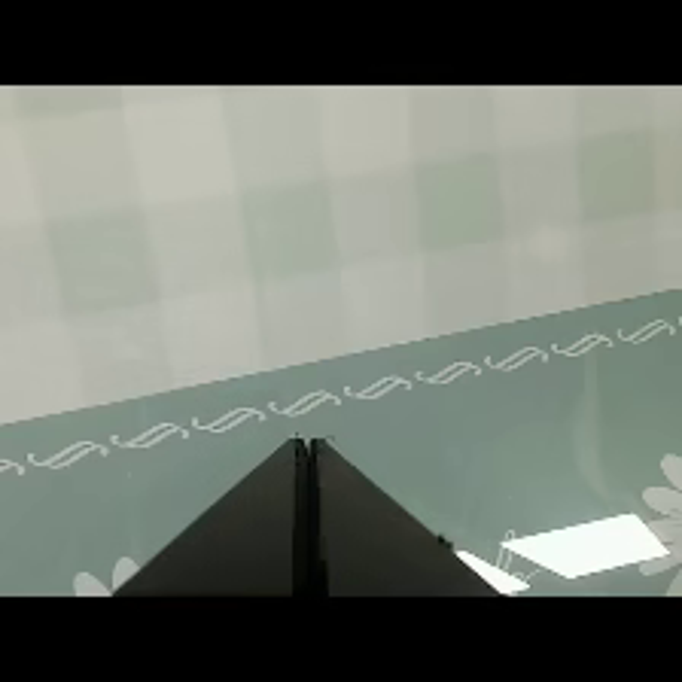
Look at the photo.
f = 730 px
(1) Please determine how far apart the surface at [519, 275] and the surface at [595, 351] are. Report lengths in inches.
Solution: 2.3 inches
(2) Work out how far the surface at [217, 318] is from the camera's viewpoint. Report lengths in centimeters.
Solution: 31.3 centimeters
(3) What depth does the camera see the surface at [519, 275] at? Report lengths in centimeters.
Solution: 34.0 centimeters
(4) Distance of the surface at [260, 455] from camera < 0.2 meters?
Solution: no
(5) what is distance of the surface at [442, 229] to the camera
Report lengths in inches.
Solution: 12.9 inches
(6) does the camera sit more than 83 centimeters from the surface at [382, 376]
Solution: no
